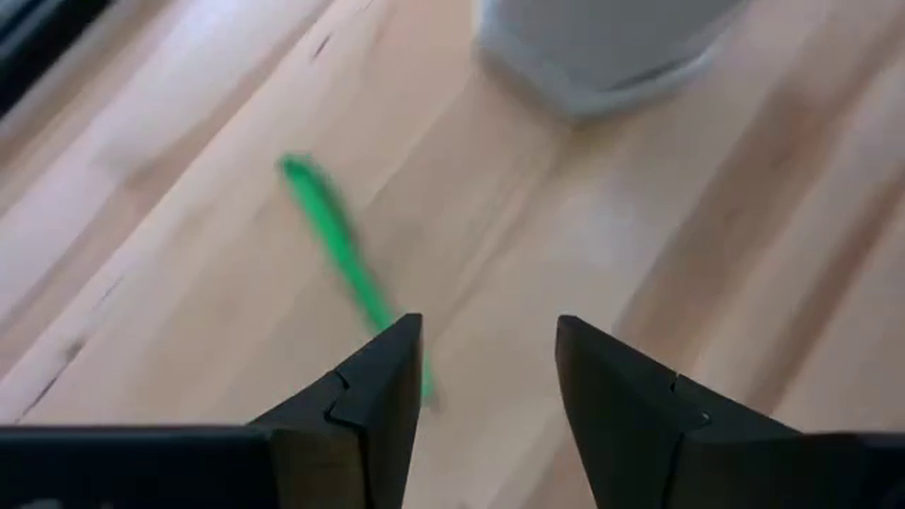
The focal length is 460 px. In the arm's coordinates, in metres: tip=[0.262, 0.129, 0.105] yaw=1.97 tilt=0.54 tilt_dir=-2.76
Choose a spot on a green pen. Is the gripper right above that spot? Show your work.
Green pen: at (342, 255)
Going straight down, the gripper lands at: (475, 343)
Gap right in the picture ≈ -0.066 m
Gap up in the picture ≈ 0.044 m
Picture right, in the arm's axes = (cos(yaw), sin(yaw)) = (cos(1.97), sin(1.97)) = (-0.389, 0.921)
Picture up, in the arm's axes = (-sin(yaw), cos(yaw)) = (-0.921, -0.389)
Move = gap right × picture right + gap up × picture up = -0.066 × (-0.389, 0.921) + 0.044 × (-0.921, -0.389) = (-0.015, -0.078) m
Goal = tip + move = (0.262, 0.129) + (-0.015, -0.078) = (0.247, 0.051) m
Distance to move = √((-0.015)² + (-0.078)²) = 0.079 m
Lined up (within 0.02 m)? 0.079 ≥ 0.02, so no
